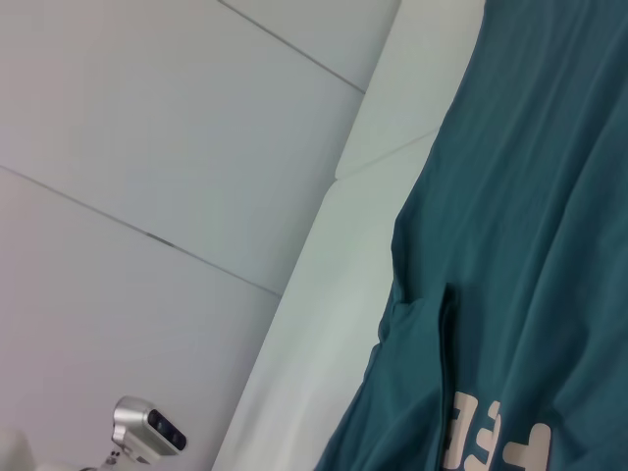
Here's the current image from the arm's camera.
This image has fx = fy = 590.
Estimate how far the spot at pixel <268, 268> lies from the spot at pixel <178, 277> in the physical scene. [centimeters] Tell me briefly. roughly 14.8 centimeters
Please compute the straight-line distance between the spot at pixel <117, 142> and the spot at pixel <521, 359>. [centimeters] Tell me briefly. Approximately 73.5 centimeters.
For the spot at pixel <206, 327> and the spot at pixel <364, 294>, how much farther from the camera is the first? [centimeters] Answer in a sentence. The gap is 27.2 centimeters.
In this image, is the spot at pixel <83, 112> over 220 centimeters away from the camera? No
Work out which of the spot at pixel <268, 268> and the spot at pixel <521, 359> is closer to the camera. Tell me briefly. The spot at pixel <521, 359>, it seems.
